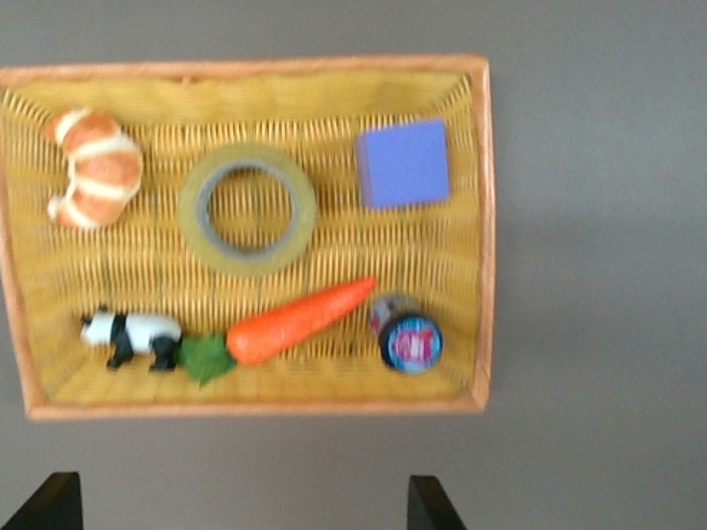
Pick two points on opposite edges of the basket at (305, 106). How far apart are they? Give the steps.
Actual span ≈ 28.1 cm
Edges: (233, 61), (243, 412)
Span in the image = sqrt((243 - 233)^2 + (412 - 61)^2) = 351 px
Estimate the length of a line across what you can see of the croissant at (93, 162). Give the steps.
Actual span ≈ 9.6 cm
Edges: (90, 108), (97, 227)
Span in the image = sqrt((97 - 90)^2 + (227 - 108)^2) = 119 px
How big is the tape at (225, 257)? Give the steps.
Actual span ≈ 11.3 cm
Edges: (178, 209), (317, 209)
Span in the image = 317 - 178 = 139 px
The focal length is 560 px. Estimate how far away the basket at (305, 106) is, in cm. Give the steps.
Depth = focal length * actual span / span in the image = 560 * 28.1 / 351 = 44.8 cm
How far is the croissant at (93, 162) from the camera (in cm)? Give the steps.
Depth = focal length * actual span / span in the image = 560 * 9.6 / 119 = 45.2 cm
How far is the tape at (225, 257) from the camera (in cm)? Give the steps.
Depth = focal length * actual span / span in the image = 560 * 11.3 / 139 = 45.5 cm
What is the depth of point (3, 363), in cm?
52.8
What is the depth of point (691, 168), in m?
0.494
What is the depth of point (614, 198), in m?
0.499
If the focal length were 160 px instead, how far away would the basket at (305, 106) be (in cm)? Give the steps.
Depth = focal length * actual span / span in the image = 160 * 28.1 / 351 = 12.8 cm
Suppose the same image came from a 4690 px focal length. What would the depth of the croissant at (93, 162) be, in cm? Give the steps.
Depth = focal length * actual span / span in the image = 4690 * 9.6 / 119 = 378.4 cm
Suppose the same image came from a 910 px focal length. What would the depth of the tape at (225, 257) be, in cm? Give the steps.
Depth = focal length * actual span / span in the image = 910 * 11.3 / 139 = 74.0 cm
